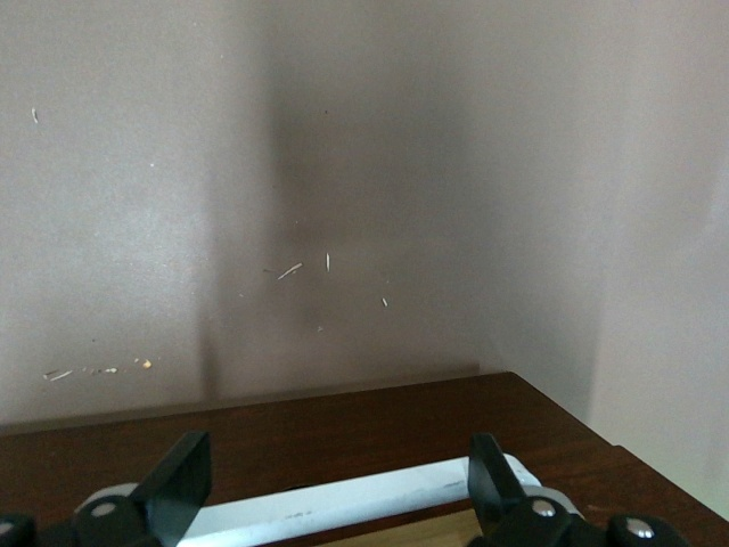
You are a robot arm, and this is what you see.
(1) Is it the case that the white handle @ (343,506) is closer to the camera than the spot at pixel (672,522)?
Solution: yes
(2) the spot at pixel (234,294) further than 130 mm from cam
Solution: yes
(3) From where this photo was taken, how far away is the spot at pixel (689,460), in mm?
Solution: Looks like 408 mm.
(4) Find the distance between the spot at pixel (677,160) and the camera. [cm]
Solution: I'd estimate 32.9 cm.
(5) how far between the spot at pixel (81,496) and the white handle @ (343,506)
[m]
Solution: Around 0.135 m, point to point.
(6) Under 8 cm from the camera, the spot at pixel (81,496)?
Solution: no
